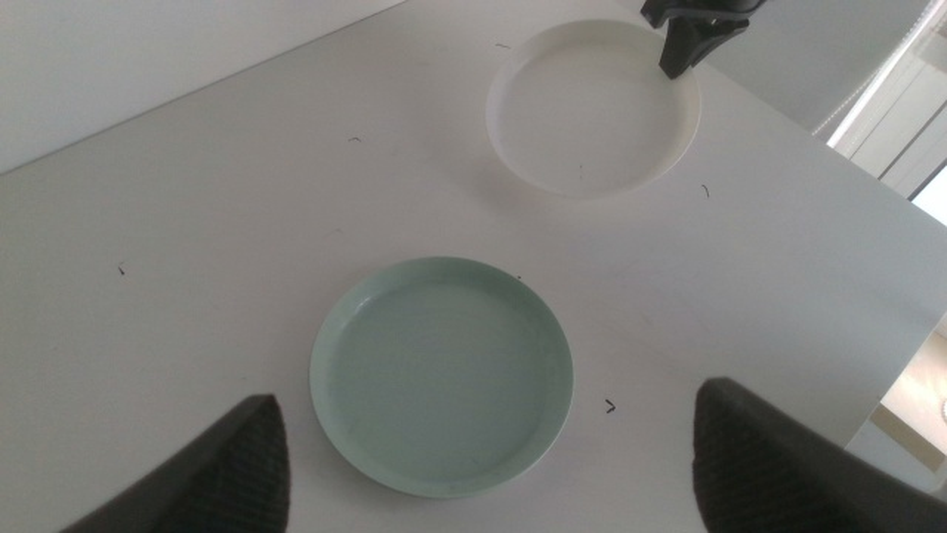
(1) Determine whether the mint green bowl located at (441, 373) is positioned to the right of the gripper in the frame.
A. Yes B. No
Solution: B. No
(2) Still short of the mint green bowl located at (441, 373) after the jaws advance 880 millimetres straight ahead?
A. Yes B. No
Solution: B. No
